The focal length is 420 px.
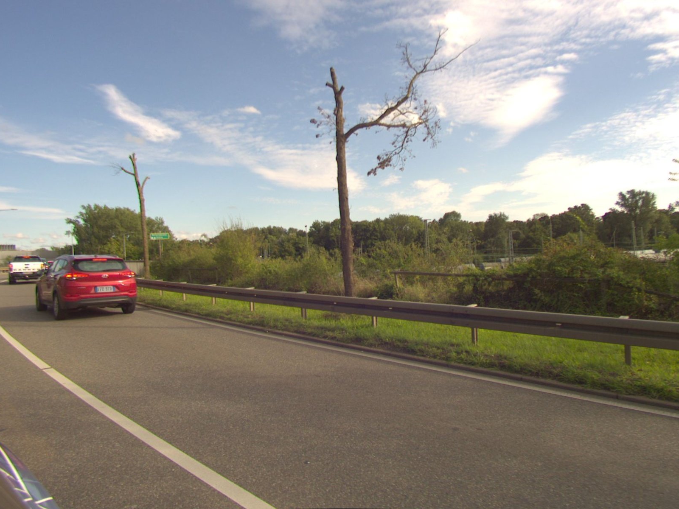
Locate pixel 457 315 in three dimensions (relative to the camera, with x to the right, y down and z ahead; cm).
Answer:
(177, 89, 630)

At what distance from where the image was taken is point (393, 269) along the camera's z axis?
14.2 meters

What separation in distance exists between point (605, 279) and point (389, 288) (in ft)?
17.5

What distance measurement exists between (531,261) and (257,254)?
11770 millimetres

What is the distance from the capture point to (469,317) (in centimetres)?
612

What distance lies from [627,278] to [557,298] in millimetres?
1343

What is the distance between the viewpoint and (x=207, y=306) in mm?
11797

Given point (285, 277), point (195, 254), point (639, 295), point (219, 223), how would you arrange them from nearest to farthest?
1. point (639, 295)
2. point (285, 277)
3. point (219, 223)
4. point (195, 254)

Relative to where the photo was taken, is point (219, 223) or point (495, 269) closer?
point (495, 269)

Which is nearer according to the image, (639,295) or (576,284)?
(639,295)

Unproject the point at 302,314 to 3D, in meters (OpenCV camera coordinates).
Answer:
(-0.85, 1.34, 9.87)

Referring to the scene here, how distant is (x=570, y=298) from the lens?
29.4 feet

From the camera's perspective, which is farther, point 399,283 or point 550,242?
point 399,283

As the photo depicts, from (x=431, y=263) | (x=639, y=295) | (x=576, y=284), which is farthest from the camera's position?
(x=431, y=263)

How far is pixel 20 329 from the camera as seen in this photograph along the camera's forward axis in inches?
374

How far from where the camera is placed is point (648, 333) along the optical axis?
4.75m

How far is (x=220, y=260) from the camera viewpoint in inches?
746

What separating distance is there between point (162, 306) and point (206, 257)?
7.74 metres

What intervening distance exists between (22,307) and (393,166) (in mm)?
12924

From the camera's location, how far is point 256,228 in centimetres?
1830

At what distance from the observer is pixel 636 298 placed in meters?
8.29

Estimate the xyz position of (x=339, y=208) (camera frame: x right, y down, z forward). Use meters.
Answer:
(0.01, -0.94, 8.92)

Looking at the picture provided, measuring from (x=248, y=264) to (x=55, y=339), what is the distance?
9.93 meters
